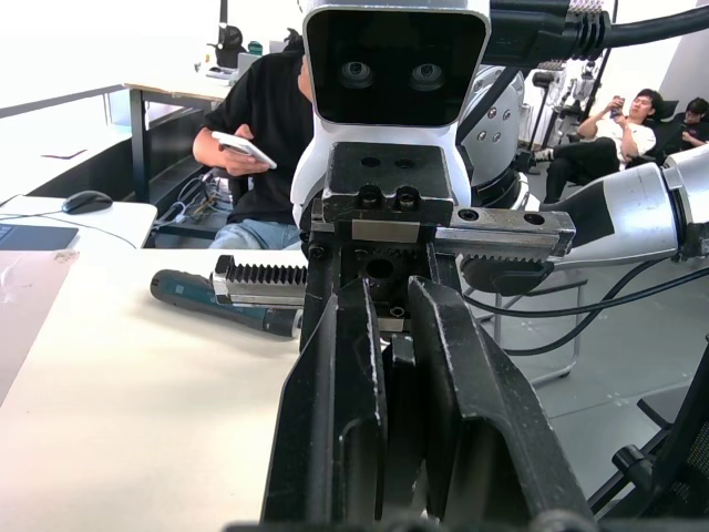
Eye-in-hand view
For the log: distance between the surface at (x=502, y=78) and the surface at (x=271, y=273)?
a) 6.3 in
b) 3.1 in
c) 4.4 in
a
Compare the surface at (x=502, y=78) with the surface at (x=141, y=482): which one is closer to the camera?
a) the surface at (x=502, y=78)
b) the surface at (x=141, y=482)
a
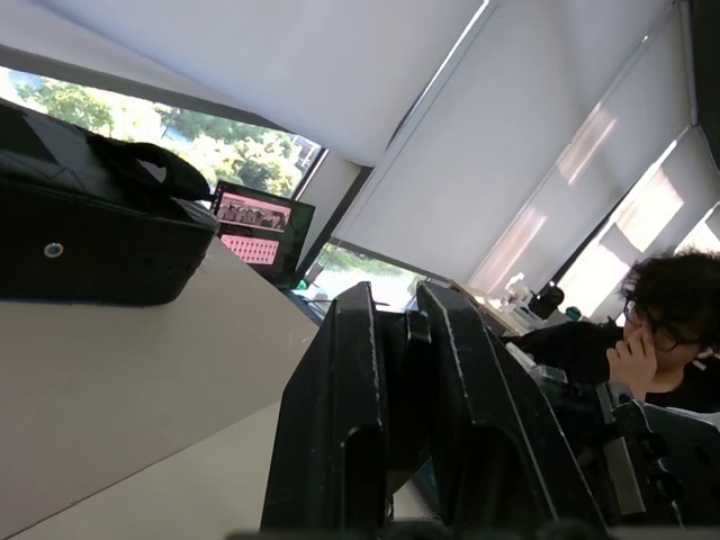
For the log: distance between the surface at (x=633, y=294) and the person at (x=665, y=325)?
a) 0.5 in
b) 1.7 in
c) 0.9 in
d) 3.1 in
d
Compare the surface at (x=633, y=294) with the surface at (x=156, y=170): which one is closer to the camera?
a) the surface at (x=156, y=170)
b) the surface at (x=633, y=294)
a
